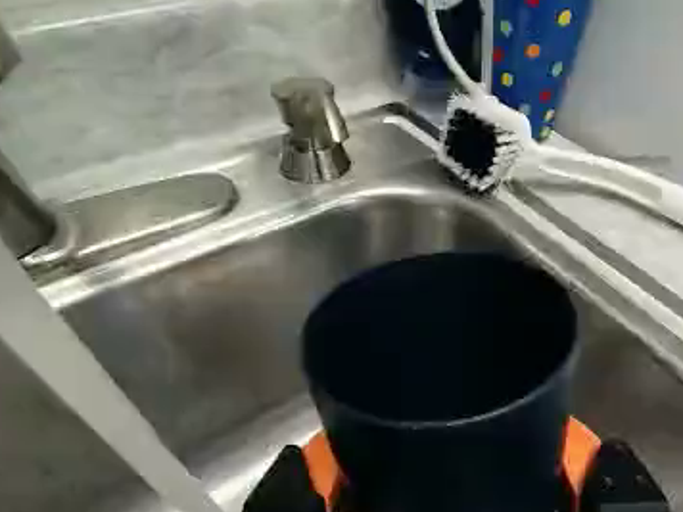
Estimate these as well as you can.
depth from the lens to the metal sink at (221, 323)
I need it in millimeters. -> 352 millimeters
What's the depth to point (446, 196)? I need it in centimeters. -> 35 centimeters
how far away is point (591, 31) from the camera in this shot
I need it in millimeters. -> 364 millimeters
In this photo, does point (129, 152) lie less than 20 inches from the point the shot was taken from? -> yes
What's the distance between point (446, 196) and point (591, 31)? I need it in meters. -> 0.18 meters
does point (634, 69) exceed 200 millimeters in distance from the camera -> yes
